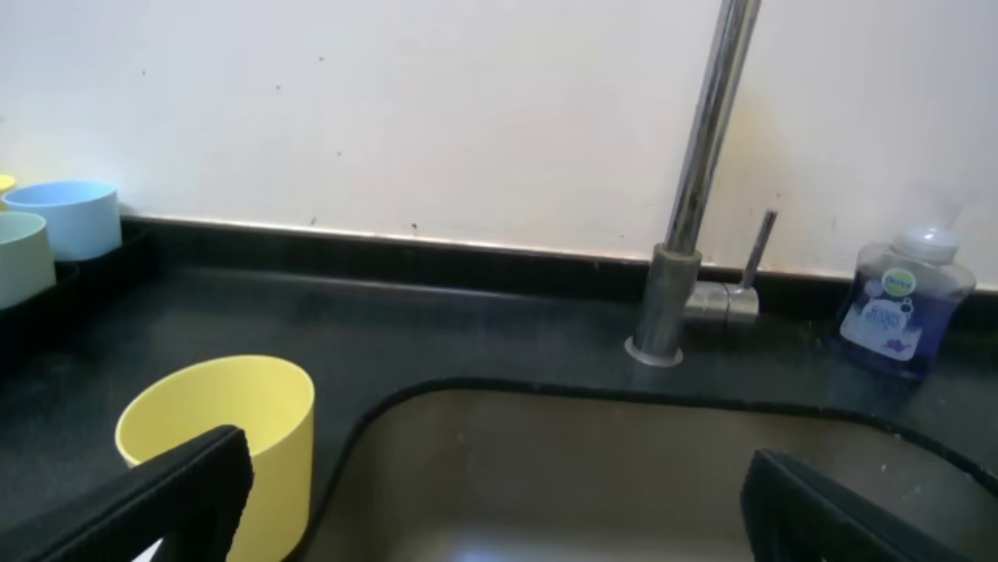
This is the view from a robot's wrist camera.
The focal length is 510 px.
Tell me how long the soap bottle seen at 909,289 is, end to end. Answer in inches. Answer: Best guess, 4.9 inches.
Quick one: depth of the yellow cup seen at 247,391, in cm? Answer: I'd estimate 26.0 centimetres.
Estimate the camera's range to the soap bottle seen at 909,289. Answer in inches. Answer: About 15.8 inches from the camera.
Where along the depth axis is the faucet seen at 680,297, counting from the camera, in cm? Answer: Somewhere near 40.1 centimetres.
